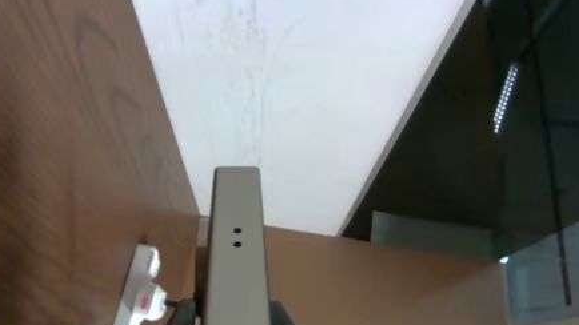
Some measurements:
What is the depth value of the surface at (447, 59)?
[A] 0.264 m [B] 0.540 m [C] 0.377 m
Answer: [B] 0.540 m
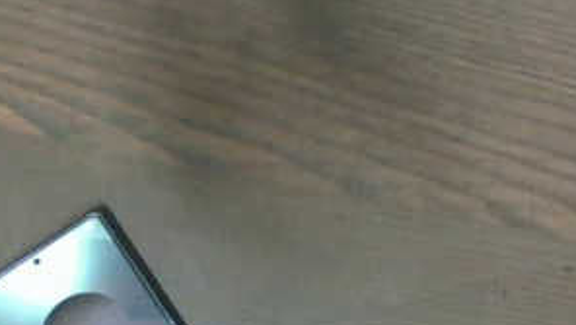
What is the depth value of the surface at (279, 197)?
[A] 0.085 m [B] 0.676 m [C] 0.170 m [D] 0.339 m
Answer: [D] 0.339 m
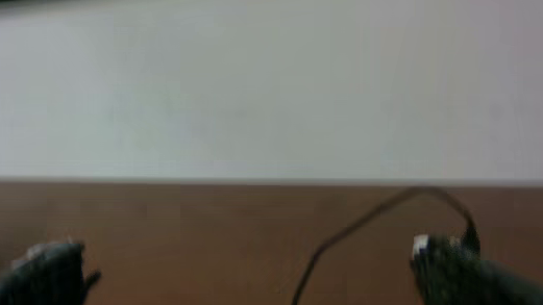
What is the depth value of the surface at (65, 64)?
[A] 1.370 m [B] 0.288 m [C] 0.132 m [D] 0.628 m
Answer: [D] 0.628 m
